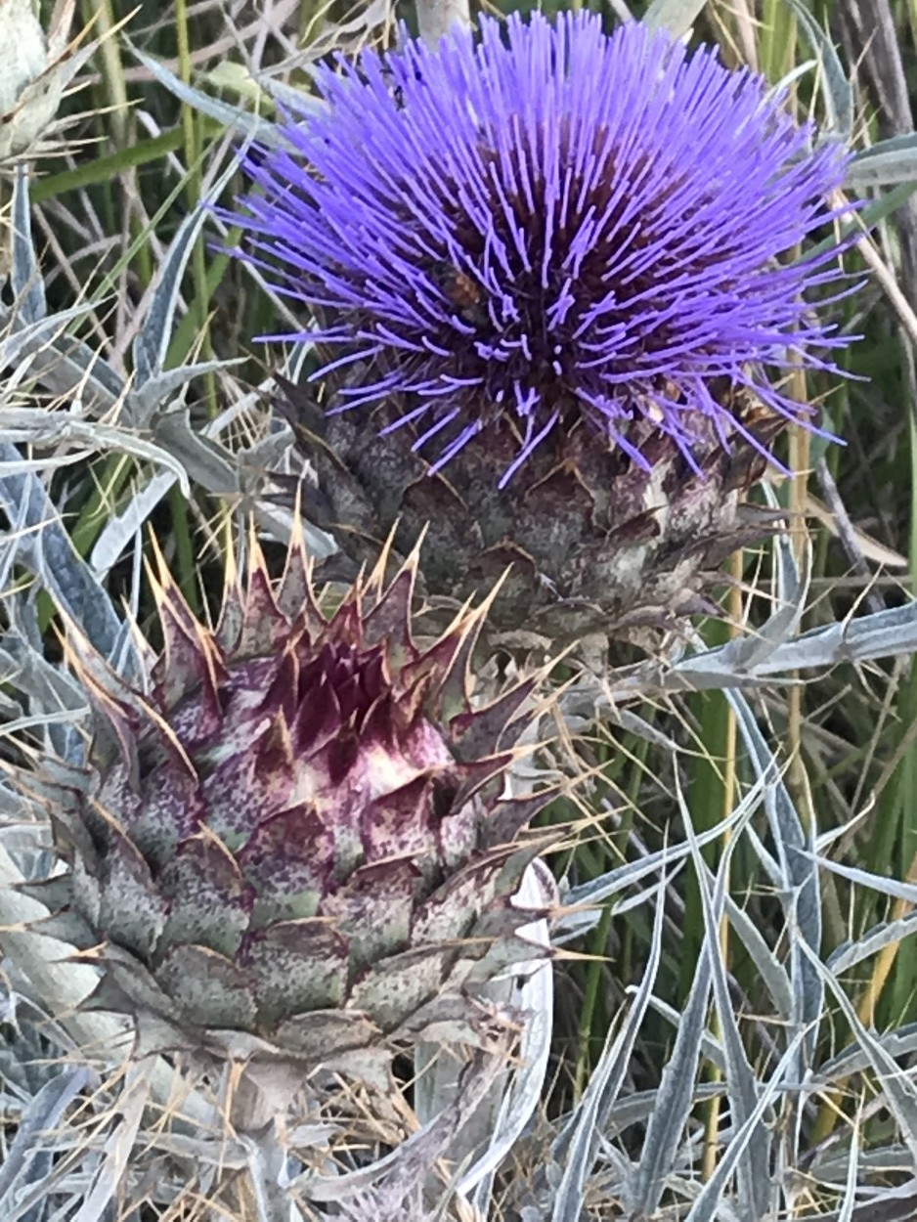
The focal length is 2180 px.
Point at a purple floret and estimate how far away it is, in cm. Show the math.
Position in the image: (550, 234)
Edges: (233, 219), (834, 258)
Apparent span = √((834 − 233)² + (258 − 219)²) = 602 px
Actual span ≈ 7.0 cm
Depth = focal length × actual span / apparent span = 2180 × 7.0 / 602 = 25.3 cm
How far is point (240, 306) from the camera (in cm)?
36.0
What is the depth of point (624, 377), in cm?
24.2
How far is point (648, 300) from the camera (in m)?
0.247
